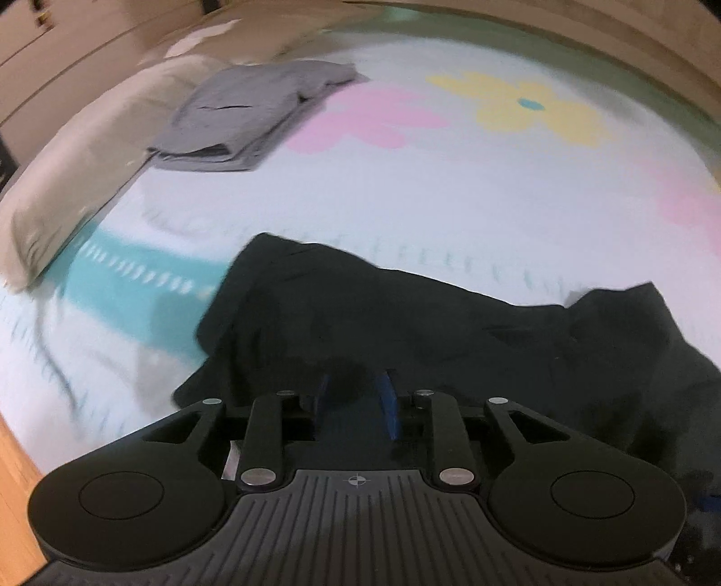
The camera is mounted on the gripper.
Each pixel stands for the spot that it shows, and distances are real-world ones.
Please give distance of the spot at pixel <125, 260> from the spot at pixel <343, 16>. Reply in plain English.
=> 36.2 inches or so.
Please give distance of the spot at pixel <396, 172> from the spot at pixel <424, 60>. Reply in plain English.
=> 16.3 inches or so.
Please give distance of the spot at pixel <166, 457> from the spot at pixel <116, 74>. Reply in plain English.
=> 34.8 inches or so.
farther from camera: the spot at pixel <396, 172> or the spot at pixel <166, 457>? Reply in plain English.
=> I'd go with the spot at pixel <396, 172>.
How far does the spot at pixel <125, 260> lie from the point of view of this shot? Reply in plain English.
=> That's 11.9 inches.
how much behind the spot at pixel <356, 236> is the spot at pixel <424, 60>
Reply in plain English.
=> I'd say 10.0 inches.
